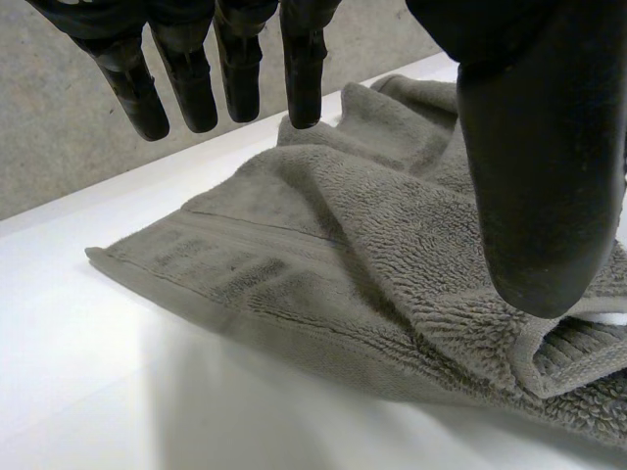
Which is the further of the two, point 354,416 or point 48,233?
point 48,233

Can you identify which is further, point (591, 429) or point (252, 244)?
point (252, 244)

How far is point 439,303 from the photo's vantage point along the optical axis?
14.5cm

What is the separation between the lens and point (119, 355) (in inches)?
9.05

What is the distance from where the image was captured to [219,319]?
0.759 feet

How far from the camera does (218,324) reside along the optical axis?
22.9 centimetres

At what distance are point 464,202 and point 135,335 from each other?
210 mm

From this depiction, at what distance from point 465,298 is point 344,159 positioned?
156 mm

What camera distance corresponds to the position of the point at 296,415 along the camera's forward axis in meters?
0.169

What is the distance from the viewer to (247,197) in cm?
38.0

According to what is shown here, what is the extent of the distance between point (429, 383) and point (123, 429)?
145mm

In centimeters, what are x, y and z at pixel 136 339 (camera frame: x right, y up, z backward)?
(-11.1, -6.3, -24.0)

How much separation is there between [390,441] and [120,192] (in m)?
0.534

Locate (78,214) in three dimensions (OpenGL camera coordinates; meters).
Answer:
(-0.313, 0.031, -0.507)

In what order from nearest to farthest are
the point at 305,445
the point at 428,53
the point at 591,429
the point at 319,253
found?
the point at 591,429
the point at 305,445
the point at 319,253
the point at 428,53

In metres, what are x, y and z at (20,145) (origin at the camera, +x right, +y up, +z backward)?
(-0.457, 0.144, -0.591)

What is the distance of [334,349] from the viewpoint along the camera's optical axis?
0.178 m

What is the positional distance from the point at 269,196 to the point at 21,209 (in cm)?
50.0

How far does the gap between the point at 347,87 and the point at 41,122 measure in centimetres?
47.6

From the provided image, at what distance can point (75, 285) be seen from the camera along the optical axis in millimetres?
321

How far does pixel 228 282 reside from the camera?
25.6cm

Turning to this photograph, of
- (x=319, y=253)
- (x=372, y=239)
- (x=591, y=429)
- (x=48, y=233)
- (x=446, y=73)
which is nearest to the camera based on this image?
(x=591, y=429)

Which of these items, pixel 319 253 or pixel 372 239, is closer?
pixel 372 239
